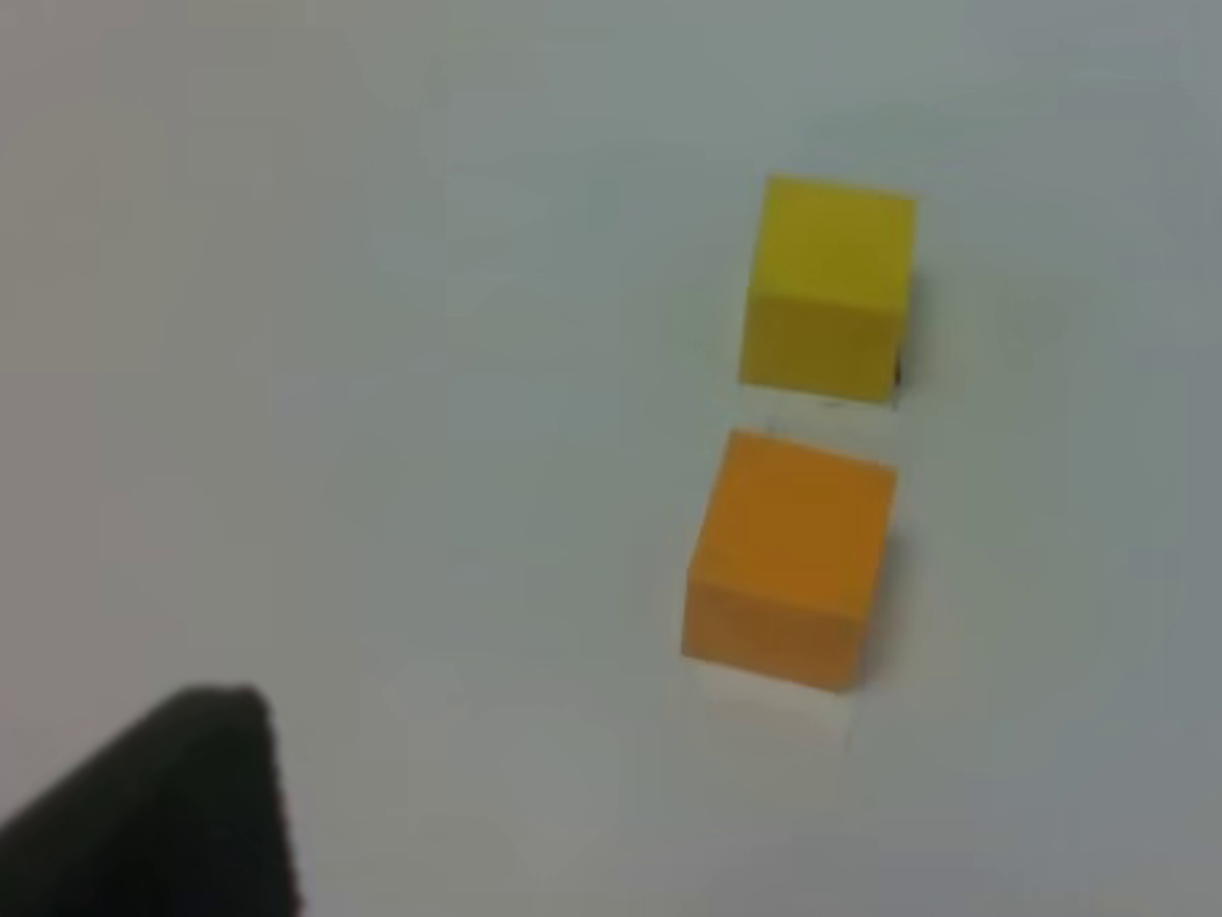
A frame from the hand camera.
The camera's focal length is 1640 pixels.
narrower than 0.02 meters, the yellow cube? Return a boolean.
false

Guess how far the yellow cube is from the lens. Round it.
I'd say 0.41 meters.

